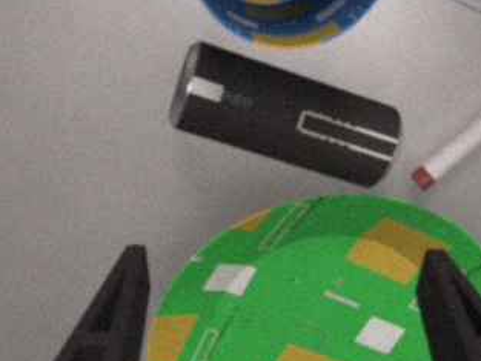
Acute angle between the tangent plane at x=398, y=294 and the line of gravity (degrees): 90 degrees
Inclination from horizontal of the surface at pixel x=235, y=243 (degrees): 32 degrees
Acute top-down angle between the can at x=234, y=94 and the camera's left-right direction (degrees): 20 degrees
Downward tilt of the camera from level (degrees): 66 degrees
